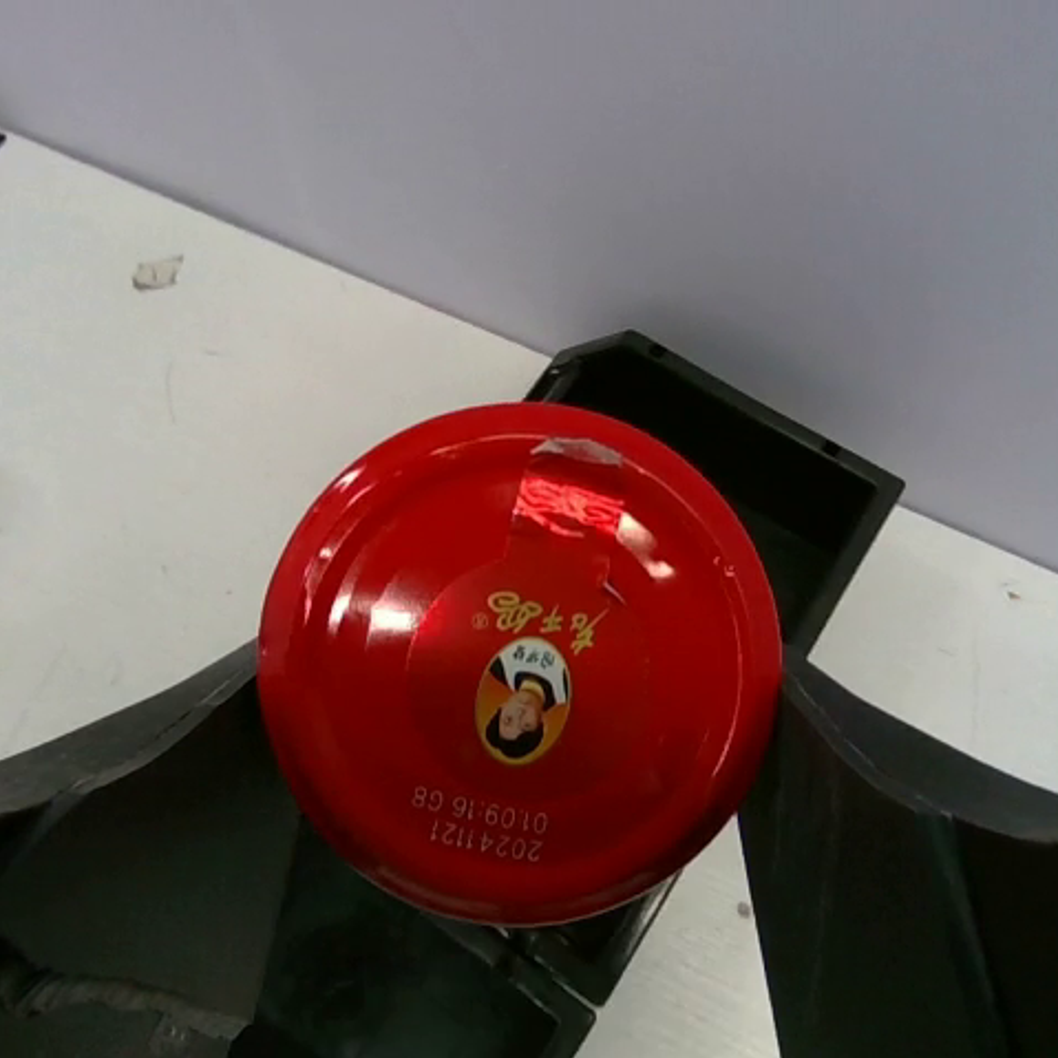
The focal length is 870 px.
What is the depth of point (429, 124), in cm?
38.4
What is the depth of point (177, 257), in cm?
52.0
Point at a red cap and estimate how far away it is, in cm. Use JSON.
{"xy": [520, 679], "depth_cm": 10.6}
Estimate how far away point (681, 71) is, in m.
0.301
